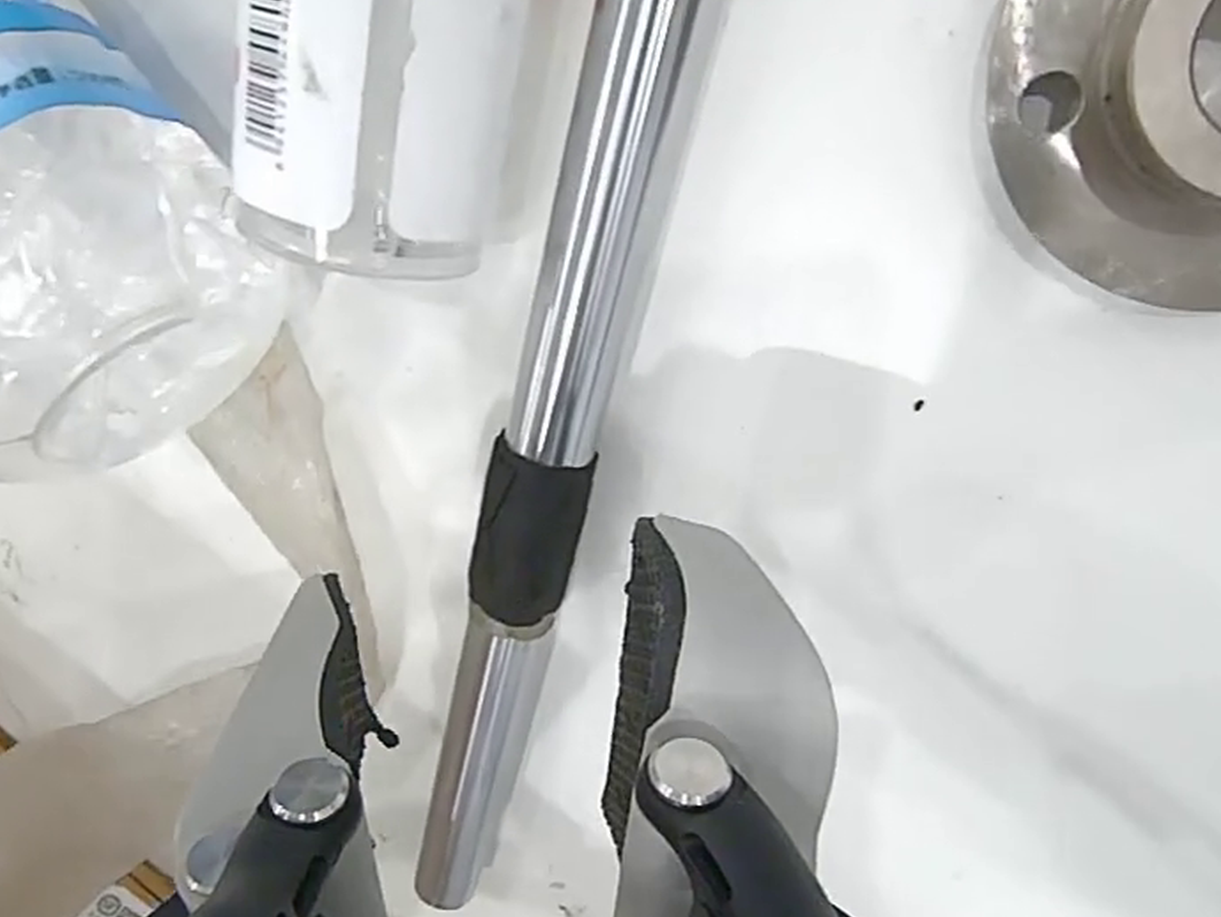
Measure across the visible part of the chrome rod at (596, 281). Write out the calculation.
Actual span ≈ 1.7 cm
Endpoints: (540, 269), (645, 293)
Apparent span = √((645 − 540)² + (293 − 269)²) = 108 px
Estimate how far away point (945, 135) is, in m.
0.112
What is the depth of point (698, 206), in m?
0.131
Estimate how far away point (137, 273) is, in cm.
13.7
